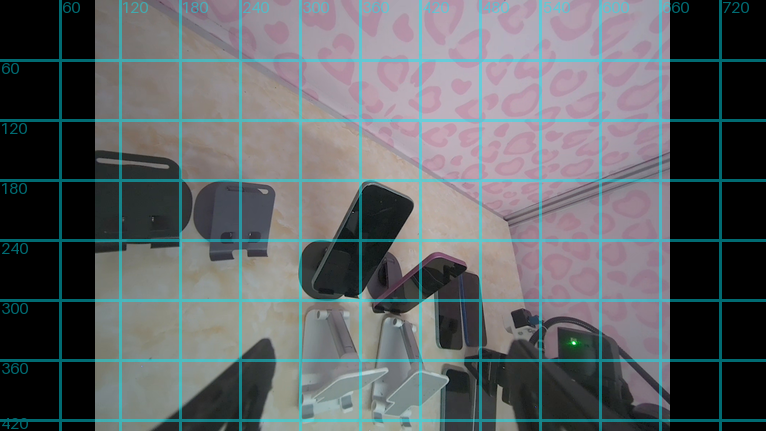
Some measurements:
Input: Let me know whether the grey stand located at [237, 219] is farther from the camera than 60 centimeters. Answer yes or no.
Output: no
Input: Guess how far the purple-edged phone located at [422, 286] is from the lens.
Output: 35.3 centimeters
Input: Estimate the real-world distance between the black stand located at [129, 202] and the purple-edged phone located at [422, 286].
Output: 33.0 centimeters
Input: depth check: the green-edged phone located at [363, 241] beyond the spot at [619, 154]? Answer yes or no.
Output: no
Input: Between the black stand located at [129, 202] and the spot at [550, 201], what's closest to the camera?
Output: the black stand located at [129, 202]
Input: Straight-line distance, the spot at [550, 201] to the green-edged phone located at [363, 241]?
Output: 73.2 centimeters
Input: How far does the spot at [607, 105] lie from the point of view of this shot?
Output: 47.4 centimeters
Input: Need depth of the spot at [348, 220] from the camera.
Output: 26.1 centimeters
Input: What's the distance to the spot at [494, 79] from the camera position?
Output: 44.2 centimeters
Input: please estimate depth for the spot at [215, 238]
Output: 27.0 centimeters
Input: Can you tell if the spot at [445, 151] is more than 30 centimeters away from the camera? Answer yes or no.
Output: yes
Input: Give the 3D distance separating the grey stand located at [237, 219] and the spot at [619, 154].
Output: 83.1 centimeters
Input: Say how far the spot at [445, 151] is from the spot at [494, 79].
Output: 18.8 centimeters
